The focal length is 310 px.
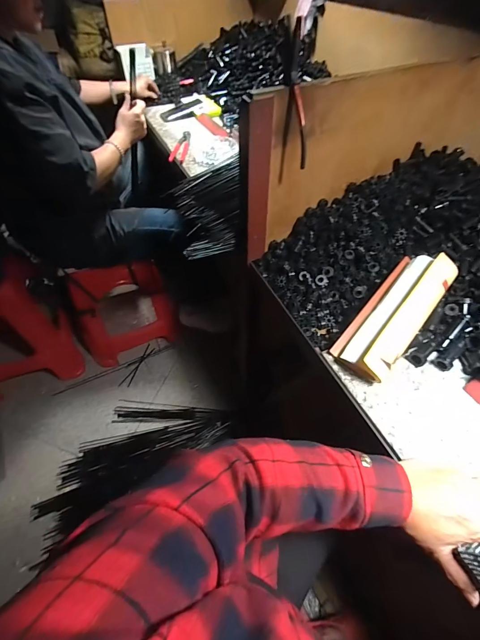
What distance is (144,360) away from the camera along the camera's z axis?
1453 millimetres

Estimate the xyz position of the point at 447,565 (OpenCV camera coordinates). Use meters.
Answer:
(0.216, 0.255, 0.324)

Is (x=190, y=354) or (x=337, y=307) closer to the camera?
(x=337, y=307)

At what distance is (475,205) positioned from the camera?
1.774ft

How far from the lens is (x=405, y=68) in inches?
19.29

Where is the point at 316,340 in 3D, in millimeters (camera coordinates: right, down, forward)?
(125, 34, 512)

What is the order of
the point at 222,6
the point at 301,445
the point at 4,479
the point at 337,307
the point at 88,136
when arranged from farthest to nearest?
the point at 222,6 → the point at 4,479 → the point at 88,136 → the point at 337,307 → the point at 301,445

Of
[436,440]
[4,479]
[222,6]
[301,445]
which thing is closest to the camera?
[301,445]

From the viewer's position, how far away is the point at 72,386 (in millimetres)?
1378

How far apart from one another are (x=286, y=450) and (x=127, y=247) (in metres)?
0.886

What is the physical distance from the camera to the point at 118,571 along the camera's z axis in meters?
0.160

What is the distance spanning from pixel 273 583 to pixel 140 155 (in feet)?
4.298

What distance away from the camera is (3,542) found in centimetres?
102.1

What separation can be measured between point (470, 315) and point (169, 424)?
1.071 meters

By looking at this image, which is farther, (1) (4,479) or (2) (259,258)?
(1) (4,479)

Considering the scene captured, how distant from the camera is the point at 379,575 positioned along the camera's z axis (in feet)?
3.067

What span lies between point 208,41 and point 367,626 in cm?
222.2

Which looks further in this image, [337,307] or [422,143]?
[422,143]

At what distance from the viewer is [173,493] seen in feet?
0.741

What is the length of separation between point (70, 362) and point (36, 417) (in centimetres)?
25.1

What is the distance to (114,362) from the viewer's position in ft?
4.705

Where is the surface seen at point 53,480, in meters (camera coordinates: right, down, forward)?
(-0.677, 0.582, 1.134)

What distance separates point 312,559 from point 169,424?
827mm
